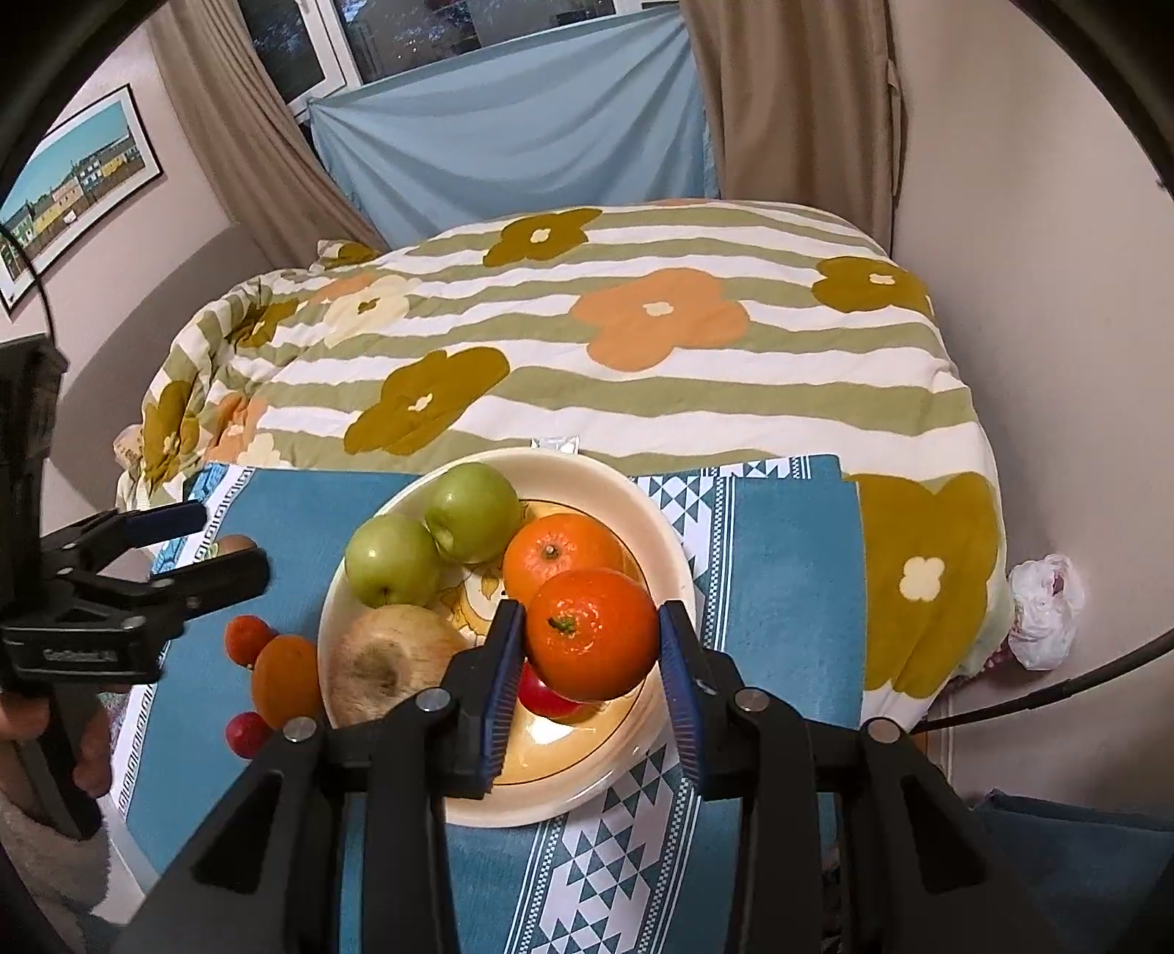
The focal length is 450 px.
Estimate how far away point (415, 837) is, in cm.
4.3
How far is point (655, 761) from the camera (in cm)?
18.0
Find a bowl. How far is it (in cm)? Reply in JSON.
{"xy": [556, 766], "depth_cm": 18.0}
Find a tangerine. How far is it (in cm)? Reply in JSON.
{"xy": [556, 544], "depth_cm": 19.7}
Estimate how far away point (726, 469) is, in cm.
26.8
